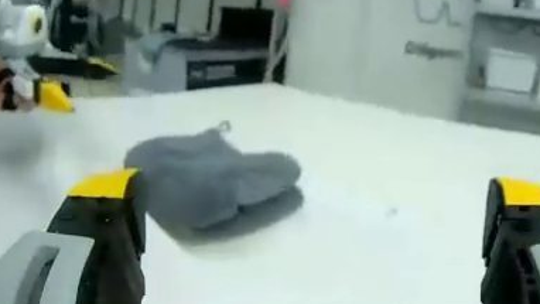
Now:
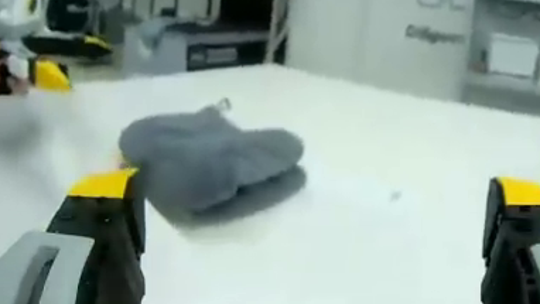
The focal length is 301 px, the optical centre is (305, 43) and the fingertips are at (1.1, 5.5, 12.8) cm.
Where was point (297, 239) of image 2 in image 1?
[295, 255]
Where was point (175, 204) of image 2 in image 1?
[177, 221]
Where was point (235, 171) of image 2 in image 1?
[235, 191]
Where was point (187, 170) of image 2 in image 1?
[188, 188]
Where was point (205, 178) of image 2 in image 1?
[206, 197]
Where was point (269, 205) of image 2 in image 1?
[268, 224]
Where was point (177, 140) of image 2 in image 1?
[179, 161]
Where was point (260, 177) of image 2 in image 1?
[260, 197]
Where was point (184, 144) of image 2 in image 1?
[186, 165]
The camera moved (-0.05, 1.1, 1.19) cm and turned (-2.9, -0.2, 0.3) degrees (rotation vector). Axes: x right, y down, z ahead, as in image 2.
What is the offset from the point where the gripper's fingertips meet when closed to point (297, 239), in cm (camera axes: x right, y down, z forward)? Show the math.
Same point in image 1: (295, 255)
Lens distortion: too large to triangulate
Depth by eye ≈ 24.3 cm
Right of the camera ≈ -0.7 cm
Down from the camera ≈ 18.7 cm
From the fingertips = (right, down, depth) - fingertips = (-0.7, 18.7, 24.3) - (1.1, 5.5, 12.8) = (-1.8, 13.2, 11.5) cm
Between the fingers? no
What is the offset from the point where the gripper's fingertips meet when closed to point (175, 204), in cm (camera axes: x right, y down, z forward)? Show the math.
Same point in image 1: (177, 221)
Lens distortion: too large to triangulate
Depth by eye ≈ 23.2 cm
Right of the camera ≈ -12.0 cm
Down from the camera ≈ 15.0 cm
From the fingertips = (right, down, depth) - fingertips = (-12.0, 15.0, 23.2) - (1.1, 5.5, 12.8) = (-13.1, 9.5, 10.4) cm
Between the fingers? no
